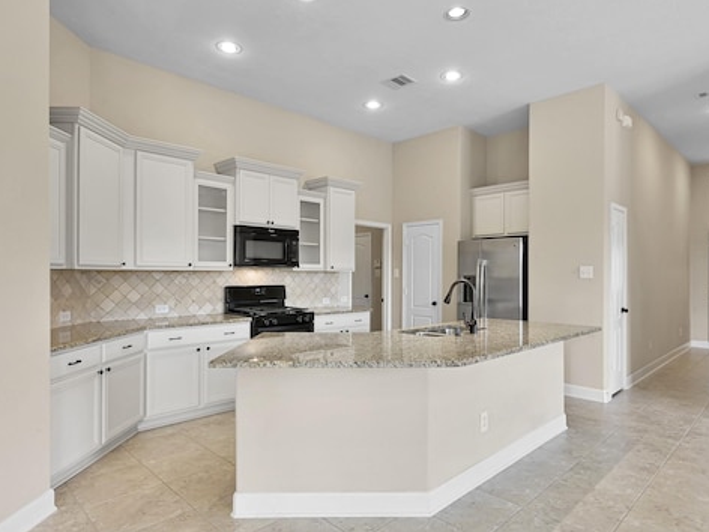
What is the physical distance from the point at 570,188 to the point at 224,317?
11.6ft

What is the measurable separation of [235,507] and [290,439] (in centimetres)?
43

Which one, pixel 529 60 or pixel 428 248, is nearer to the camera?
pixel 529 60

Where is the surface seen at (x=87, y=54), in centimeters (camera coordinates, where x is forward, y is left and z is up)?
(388, 210, 166)

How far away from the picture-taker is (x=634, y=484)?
2629 mm

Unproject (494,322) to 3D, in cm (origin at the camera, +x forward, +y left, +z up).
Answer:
(365, -111, -45)

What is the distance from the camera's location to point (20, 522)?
7.34 ft

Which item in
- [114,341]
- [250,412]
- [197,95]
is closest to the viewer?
[250,412]

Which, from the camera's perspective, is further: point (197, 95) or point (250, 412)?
point (197, 95)

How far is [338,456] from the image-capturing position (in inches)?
93.1

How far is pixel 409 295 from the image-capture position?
6.18 meters

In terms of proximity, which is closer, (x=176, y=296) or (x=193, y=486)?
(x=193, y=486)

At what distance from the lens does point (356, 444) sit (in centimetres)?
237

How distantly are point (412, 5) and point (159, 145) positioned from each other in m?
2.20

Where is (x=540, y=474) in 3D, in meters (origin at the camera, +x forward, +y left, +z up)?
(2.78, -1.13, -1.27)

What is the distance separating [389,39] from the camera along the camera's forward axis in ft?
12.0

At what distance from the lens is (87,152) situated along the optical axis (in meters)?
3.33

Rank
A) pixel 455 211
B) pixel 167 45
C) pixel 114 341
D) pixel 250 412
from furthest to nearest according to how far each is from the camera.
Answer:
1. pixel 455 211
2. pixel 167 45
3. pixel 114 341
4. pixel 250 412

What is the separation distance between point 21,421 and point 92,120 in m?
2.02

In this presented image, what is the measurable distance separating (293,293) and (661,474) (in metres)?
3.66

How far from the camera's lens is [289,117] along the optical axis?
5300mm

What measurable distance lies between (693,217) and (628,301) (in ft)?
13.3

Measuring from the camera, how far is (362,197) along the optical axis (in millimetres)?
6109
